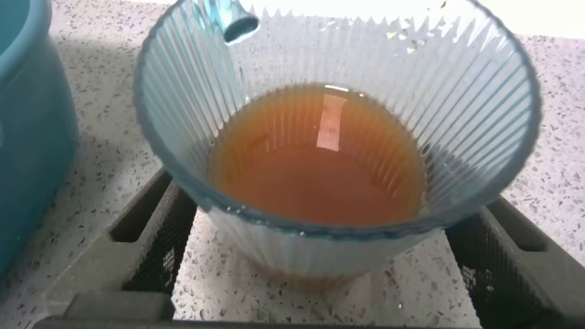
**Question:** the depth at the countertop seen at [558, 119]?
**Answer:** 19.5 cm

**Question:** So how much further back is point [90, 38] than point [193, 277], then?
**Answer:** 9.4 cm

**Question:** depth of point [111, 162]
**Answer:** 17.5 cm

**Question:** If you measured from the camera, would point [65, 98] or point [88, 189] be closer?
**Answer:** point [65, 98]

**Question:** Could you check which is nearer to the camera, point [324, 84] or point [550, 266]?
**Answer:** point [550, 266]

